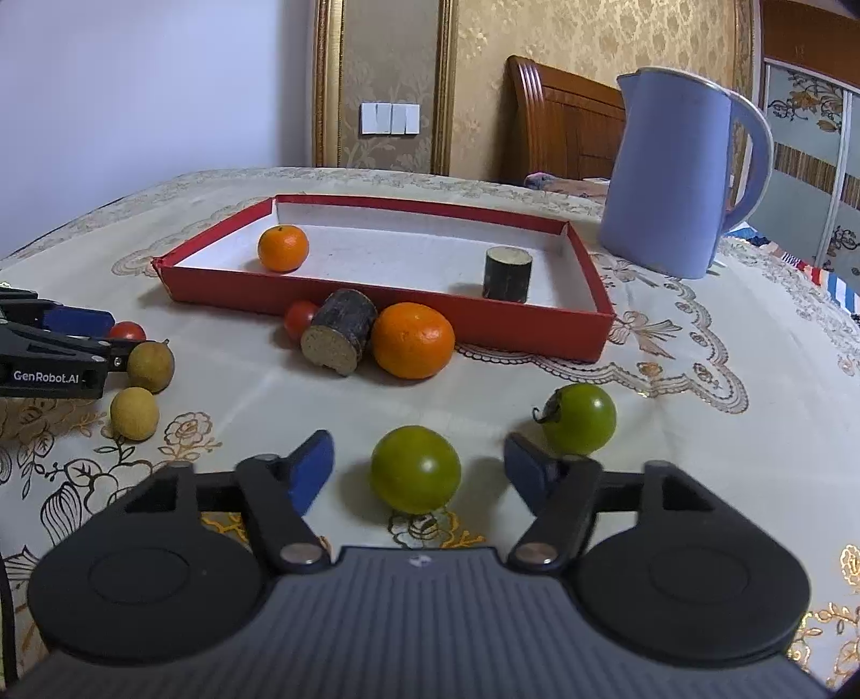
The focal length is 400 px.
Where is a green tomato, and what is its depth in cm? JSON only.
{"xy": [415, 469], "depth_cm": 12.0}
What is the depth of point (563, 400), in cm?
16.2
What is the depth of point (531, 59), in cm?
106.2
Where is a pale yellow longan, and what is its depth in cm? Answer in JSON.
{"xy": [135, 413], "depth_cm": 15.0}
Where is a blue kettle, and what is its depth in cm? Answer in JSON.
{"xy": [678, 178], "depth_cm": 33.5}
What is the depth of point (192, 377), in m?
0.201
